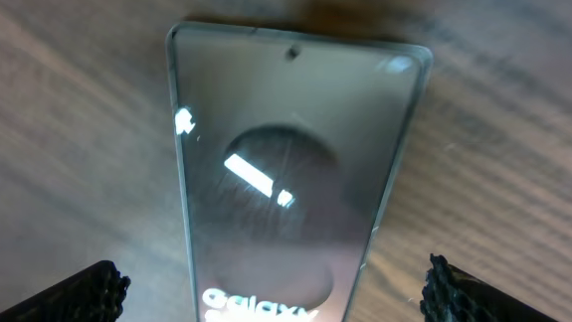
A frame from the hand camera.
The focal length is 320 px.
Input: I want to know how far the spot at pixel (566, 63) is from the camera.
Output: 10.1 cm
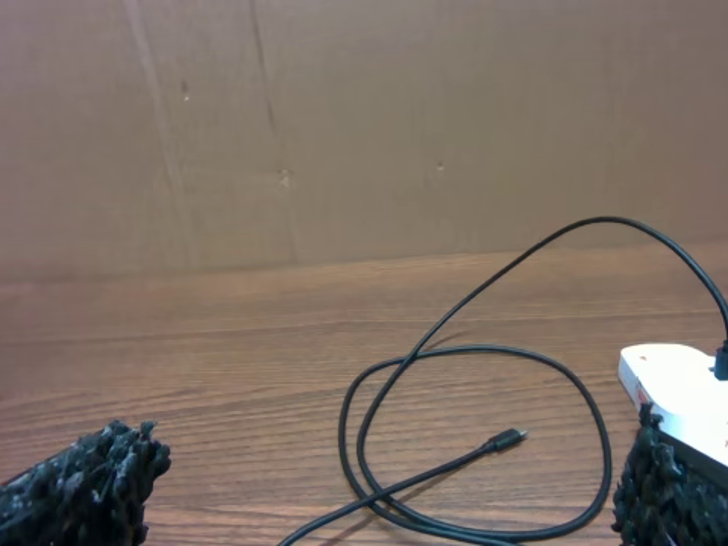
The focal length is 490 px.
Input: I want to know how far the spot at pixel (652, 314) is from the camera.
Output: 45.0 cm
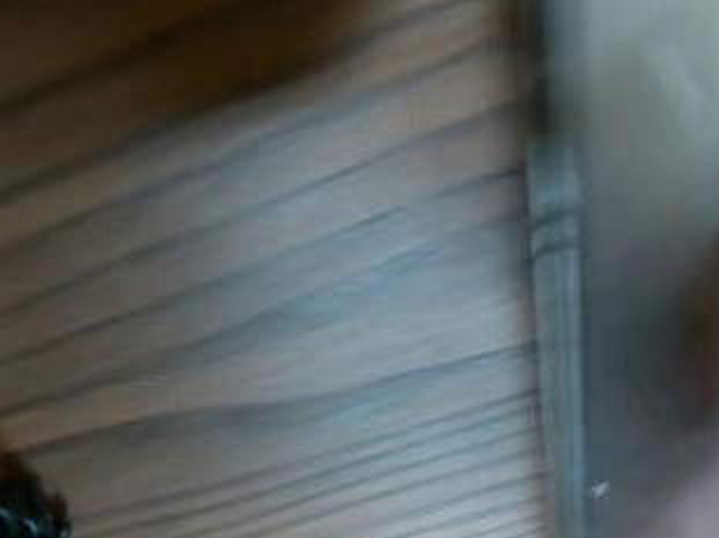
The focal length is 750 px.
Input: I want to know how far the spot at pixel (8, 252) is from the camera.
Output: 8.1 cm
